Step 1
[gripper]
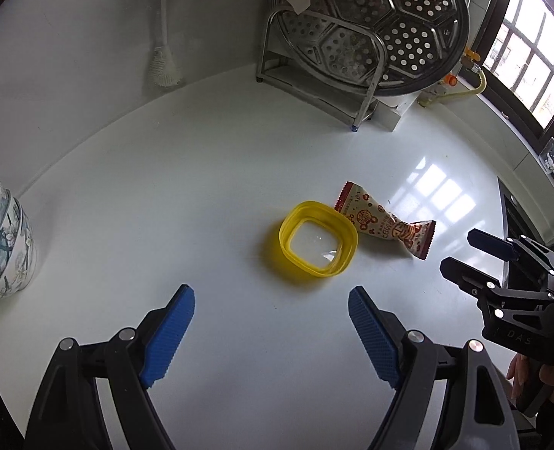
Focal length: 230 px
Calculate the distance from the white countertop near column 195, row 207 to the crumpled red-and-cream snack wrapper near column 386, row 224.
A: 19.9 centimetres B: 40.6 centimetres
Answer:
A
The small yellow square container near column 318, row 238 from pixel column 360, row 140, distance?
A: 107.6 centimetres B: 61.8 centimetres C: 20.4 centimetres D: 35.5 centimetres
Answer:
C
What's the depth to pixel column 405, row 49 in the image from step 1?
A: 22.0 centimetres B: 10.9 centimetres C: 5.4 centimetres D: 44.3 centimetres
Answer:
A
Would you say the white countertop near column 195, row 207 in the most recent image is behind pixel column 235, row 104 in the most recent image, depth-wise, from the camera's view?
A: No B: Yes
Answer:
A
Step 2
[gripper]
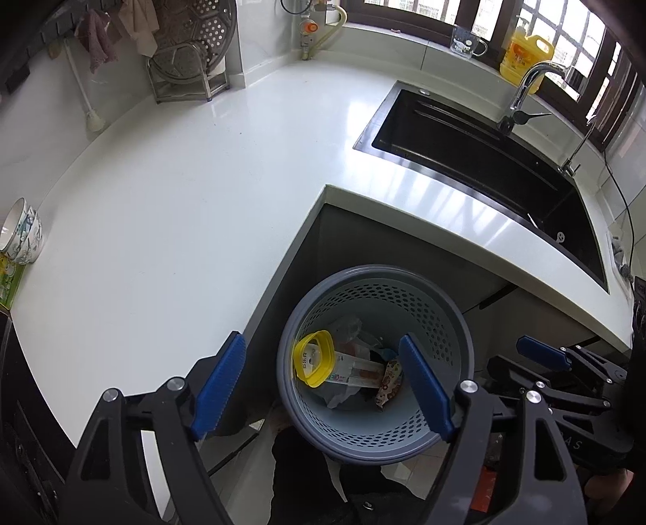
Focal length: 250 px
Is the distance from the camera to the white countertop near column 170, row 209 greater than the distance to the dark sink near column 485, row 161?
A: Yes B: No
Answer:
B
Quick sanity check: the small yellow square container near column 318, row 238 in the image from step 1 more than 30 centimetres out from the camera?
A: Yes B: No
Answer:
B
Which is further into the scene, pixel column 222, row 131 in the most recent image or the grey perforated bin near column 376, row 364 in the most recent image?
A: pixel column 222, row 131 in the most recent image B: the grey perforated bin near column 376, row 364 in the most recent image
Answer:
B
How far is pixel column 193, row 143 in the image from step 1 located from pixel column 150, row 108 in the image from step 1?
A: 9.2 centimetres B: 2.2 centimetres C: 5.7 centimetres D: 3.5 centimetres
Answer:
A
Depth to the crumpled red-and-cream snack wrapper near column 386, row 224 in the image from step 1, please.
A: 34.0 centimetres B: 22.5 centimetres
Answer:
B
